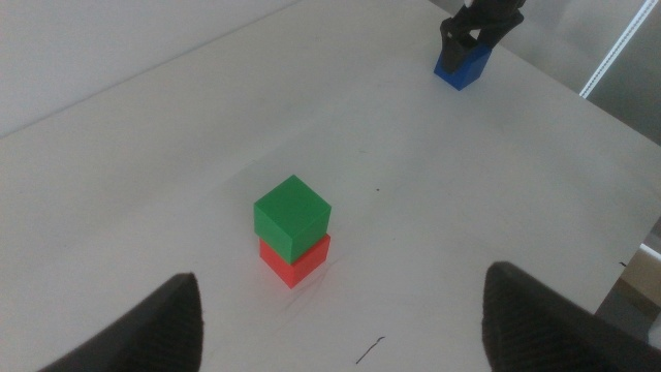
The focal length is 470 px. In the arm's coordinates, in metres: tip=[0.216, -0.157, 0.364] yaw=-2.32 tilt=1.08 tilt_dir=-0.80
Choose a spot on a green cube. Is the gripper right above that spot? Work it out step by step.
Green cube: at (292, 211)
Going straight down, the gripper lands: below the image
Error right in the image ≈ -0.020 m
Error up in the image ≈ 0.193 m
Image right, in the arm's axes = (cos(yaw), sin(yaw)) = (cos(-2.32), sin(-2.32)) = (-0.681, -0.732)
Image up, in the arm's axes = (-sin(yaw), cos(yaw)) = (0.732, -0.681)
Move = error right * image right + error up * image up = -0.020 * (-0.681, -0.732) + 0.193 * (0.732, -0.681) = (0.155, -0.117) m
Target = tip + move = (0.216, -0.157) + (0.155, -0.117) = (0.371, -0.274) m
Distance to move = sqrt(0.155^2 + (-0.117)^2) = 0.194 m
Lined up (within 0.02 m)? 0.194 >= 0.02, so no
